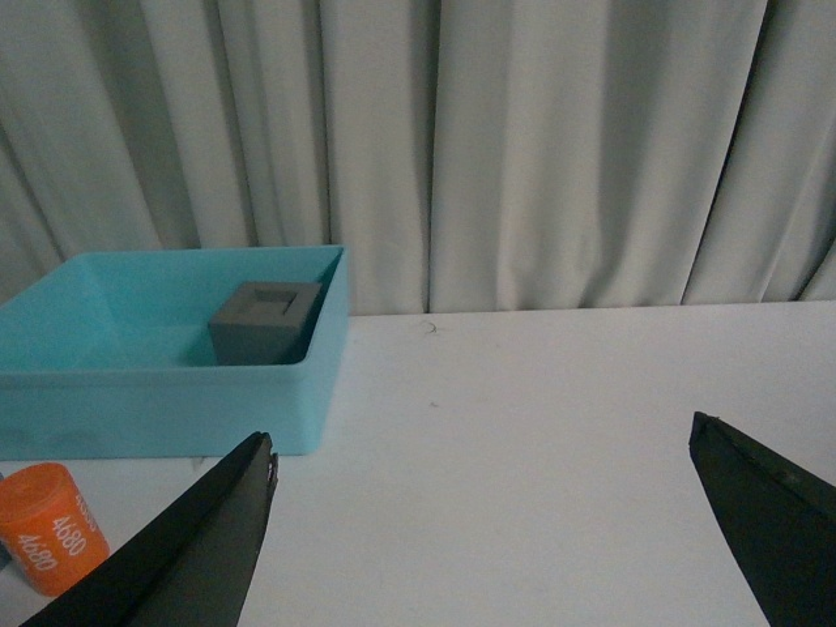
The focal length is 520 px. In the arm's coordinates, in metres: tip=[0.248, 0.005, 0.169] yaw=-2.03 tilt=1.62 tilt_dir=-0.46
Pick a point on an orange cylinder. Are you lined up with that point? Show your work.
Orange cylinder: at (46, 523)
Going straight down, the gripper lands: below the image
Error right in the image ~ -0.245 m
Error up in the image ~ 0.144 m
Image right, in the arm's axes = (cos(yaw), sin(yaw)) = (cos(-2.03), sin(-2.03)) = (-0.443, -0.896)
Image up, in the arm's axes = (-sin(yaw), cos(yaw)) = (0.896, -0.443)
Move = error right * image right + error up * image up = -0.245 * (-0.443, -0.896) + 0.144 * (0.896, -0.443) = (0.238, 0.156) m
Goal = tip + move = (0.248, 0.005) + (0.238, 0.156) = (0.486, 0.161) m
Length of the move = sqrt(0.238**2 + 0.156**2) = 0.285 m
Lined up (within 0.02 m)? 0.285 >= 0.02, so no
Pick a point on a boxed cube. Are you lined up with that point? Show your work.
Boxed cube: at (261, 327)
Going straight down, the gripper lands: below the image
Error right in the image ~ -0.161 m
Error up in the image ~ 0.346 m
Image right, in the arm's axes = (cos(yaw), sin(yaw)) = (cos(-2.03), sin(-2.03)) = (-0.443, -0.896)
Image up, in the arm's axes = (-sin(yaw), cos(yaw)) = (0.896, -0.443)
Move = error right * image right + error up * image up = -0.161 * (-0.443, -0.896) + 0.346 * (0.896, -0.443) = (0.381, -0.009) m
Goal = tip + move = (0.248, 0.005) + (0.381, -0.009) = (0.629, -0.004) m
Length of the move = sqrt(0.381**2 + (-0.009)**2) = 0.381 m
Lined up (within 0.02 m)? 0.381 >= 0.02, so no
